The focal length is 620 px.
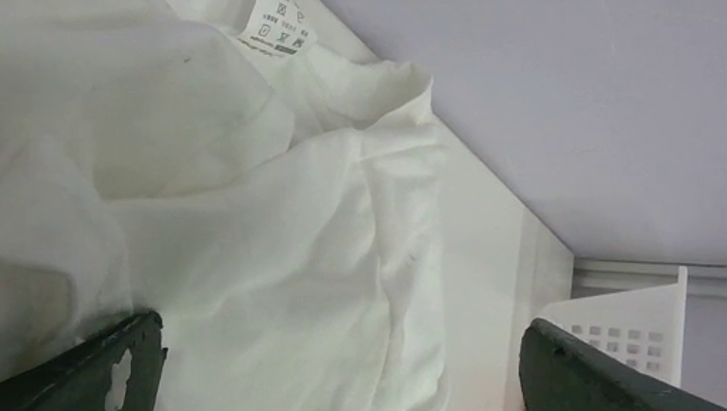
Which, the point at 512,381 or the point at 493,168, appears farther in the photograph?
the point at 512,381

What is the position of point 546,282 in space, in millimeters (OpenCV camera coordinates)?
(152, 65, 522)

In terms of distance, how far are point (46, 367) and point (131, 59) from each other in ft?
0.204

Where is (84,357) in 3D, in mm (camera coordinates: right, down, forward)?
(-51, 27, 108)

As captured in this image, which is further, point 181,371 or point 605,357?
point 181,371

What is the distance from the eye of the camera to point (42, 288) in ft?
0.333

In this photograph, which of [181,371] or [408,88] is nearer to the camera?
[181,371]

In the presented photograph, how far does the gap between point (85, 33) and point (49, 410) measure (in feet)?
0.233

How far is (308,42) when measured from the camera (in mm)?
202

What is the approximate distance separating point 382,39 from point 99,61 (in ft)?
0.474

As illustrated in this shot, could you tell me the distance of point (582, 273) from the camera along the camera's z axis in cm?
64.0

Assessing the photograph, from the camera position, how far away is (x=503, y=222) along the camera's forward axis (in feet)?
1.338

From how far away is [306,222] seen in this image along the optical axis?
0.168m

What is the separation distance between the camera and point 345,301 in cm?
17.8

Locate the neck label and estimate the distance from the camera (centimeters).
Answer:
[276, 20], 18.6 centimeters

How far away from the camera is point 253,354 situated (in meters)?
0.158

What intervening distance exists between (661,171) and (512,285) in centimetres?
12.0

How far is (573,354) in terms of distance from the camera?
0.383ft
